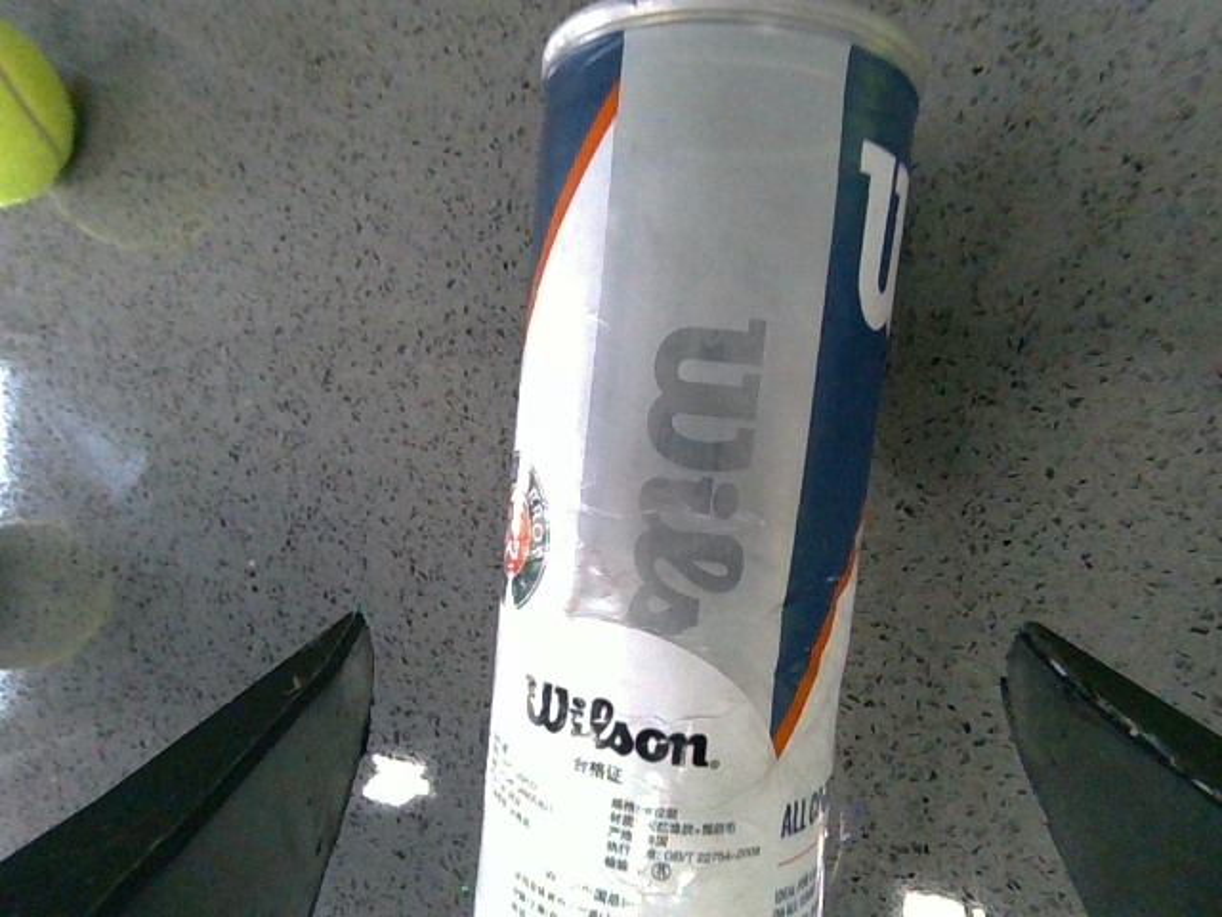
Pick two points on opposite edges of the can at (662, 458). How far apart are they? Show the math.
Real size ≈ 6.3 cm
Edge pixels: (515, 446), (869, 475)
Size in the image = √((869 − 515)² + (475 − 446)²) = 355 px
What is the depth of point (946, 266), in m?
0.174
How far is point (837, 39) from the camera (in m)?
0.116
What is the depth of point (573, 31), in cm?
12.6
